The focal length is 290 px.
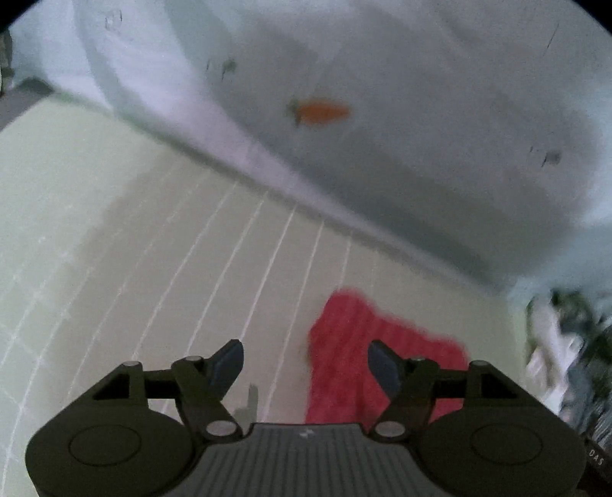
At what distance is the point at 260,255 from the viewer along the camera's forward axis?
0.27 metres

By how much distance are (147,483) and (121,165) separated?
323 millimetres

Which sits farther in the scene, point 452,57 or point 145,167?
point 145,167

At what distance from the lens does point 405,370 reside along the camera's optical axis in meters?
0.10

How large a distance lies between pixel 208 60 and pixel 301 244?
0.793 ft

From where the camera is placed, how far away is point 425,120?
0.24 meters

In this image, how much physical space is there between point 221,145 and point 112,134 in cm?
15.6

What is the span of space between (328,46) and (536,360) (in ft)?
1.77

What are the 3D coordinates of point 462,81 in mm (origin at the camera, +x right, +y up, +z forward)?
(147, 178, 197)

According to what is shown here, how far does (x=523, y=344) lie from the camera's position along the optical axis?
1.234ft

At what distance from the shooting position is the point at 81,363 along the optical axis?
0.492 feet

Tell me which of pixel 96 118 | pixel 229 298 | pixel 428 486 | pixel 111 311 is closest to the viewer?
pixel 428 486

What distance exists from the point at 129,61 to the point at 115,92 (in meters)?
0.05

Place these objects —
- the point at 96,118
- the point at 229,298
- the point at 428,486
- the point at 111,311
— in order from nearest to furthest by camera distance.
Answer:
the point at 428,486 → the point at 111,311 → the point at 229,298 → the point at 96,118

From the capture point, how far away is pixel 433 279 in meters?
0.35

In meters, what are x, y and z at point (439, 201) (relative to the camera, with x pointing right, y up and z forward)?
(0.155, 0.078, 0.303)

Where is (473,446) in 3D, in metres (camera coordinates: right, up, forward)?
(0.036, -0.039, 0.045)

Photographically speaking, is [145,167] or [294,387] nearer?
[294,387]

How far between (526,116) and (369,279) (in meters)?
0.26

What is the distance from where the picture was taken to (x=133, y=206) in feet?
0.77

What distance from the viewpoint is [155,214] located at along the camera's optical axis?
0.796 ft

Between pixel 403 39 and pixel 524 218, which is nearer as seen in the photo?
pixel 403 39

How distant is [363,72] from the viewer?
0.719 ft
